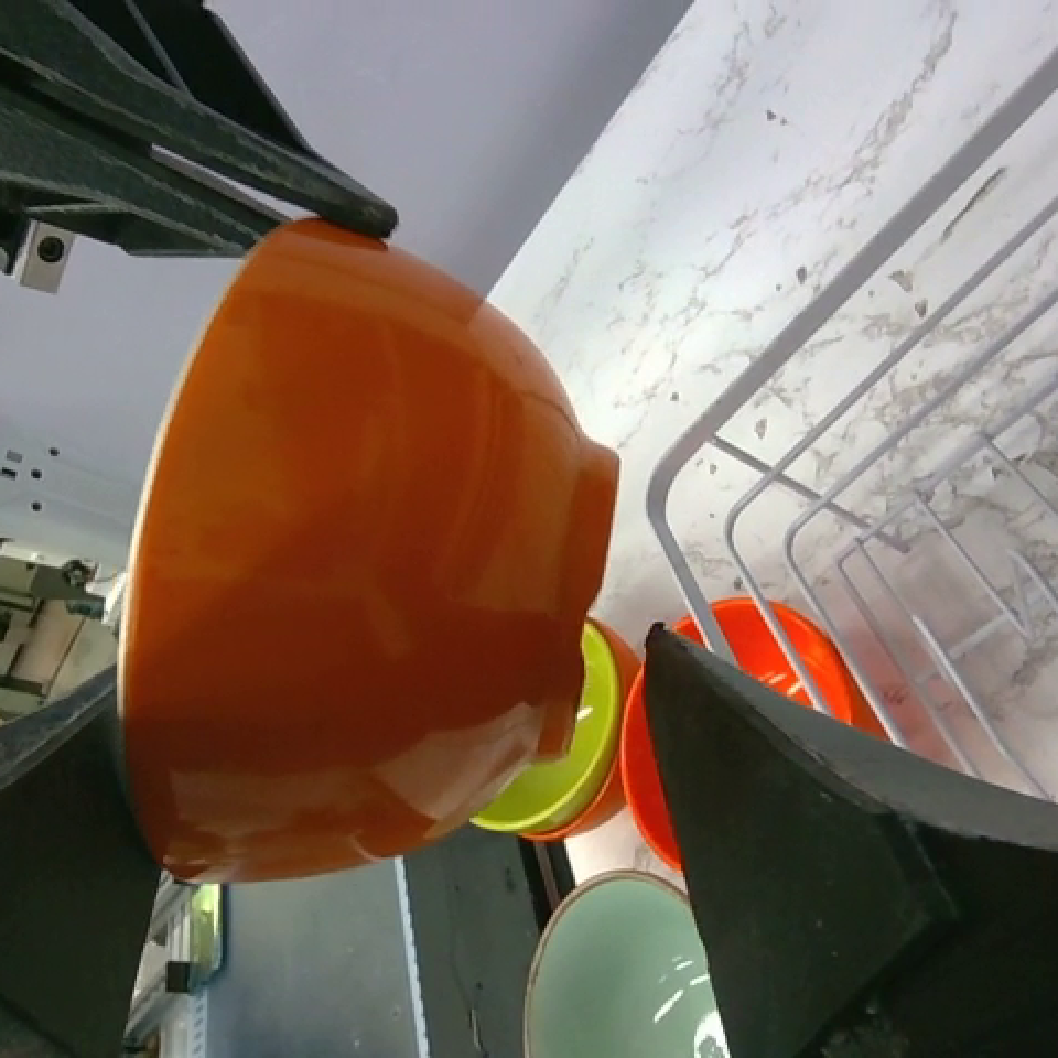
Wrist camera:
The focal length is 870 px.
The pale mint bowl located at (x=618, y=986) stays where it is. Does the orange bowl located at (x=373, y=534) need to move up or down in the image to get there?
down
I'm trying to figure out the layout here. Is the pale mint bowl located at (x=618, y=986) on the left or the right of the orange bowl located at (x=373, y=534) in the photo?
right
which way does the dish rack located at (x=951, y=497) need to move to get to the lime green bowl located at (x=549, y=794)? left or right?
left
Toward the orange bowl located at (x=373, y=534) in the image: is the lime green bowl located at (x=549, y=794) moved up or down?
up
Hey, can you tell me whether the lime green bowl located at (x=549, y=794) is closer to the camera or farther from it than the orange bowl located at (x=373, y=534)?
farther
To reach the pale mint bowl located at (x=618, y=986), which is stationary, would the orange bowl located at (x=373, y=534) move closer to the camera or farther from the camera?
farther
